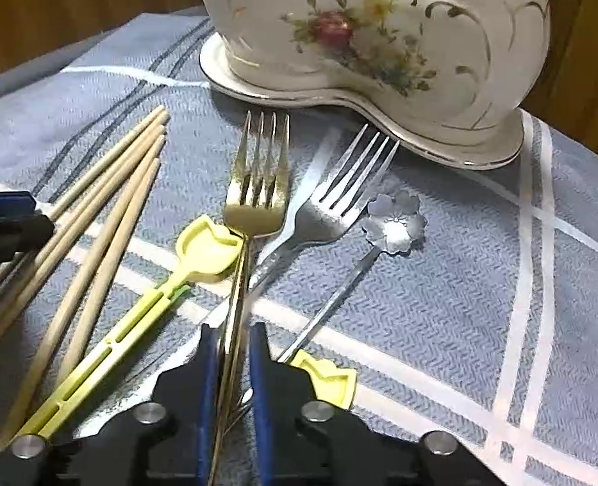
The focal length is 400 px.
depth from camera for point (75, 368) Approx. 11.9 cm.
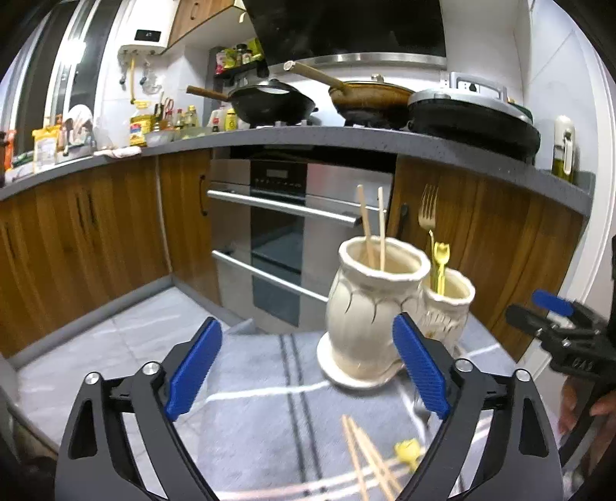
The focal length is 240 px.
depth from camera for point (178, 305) Approx. 108.5 cm.
